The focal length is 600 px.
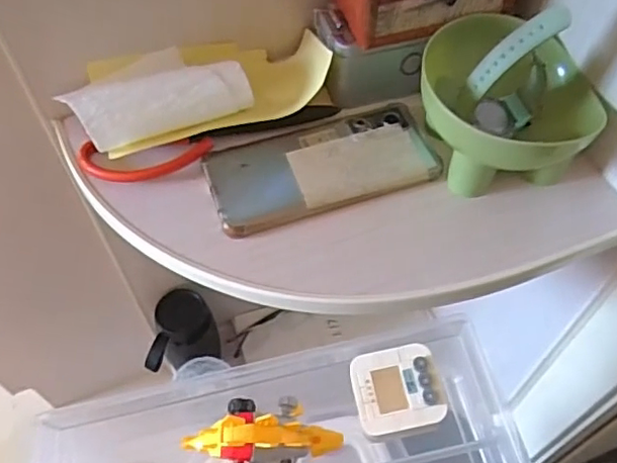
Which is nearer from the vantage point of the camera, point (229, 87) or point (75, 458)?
point (75, 458)

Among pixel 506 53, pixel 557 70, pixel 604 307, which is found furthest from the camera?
pixel 604 307

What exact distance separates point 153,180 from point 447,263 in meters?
0.22

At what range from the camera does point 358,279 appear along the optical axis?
1.319 ft

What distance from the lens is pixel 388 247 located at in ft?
1.36

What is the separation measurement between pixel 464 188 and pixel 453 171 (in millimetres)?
15

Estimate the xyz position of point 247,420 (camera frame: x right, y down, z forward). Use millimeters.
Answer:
(-28, 88, 278)

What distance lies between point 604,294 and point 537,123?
160 mm

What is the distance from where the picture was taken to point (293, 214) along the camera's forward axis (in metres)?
0.42

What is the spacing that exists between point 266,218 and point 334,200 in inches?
1.99

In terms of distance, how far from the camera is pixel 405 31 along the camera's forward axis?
43.3 cm

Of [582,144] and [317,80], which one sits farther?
[317,80]

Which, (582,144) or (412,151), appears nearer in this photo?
(582,144)

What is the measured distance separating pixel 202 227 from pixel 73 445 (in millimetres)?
167

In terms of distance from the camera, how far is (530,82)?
0.43 meters

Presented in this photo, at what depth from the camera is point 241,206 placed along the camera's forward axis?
0.42 metres

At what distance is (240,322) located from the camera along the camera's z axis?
0.85 metres

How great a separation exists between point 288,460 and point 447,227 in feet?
0.69

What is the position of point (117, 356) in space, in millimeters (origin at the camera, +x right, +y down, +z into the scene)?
(-219, 144, 689)

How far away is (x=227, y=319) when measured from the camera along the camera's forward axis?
847mm

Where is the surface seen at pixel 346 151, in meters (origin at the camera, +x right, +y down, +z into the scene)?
(0.029, -0.060, 0.450)

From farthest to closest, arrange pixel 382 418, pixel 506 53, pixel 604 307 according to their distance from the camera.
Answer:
1. pixel 604 307
2. pixel 506 53
3. pixel 382 418

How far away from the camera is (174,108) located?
0.44 meters
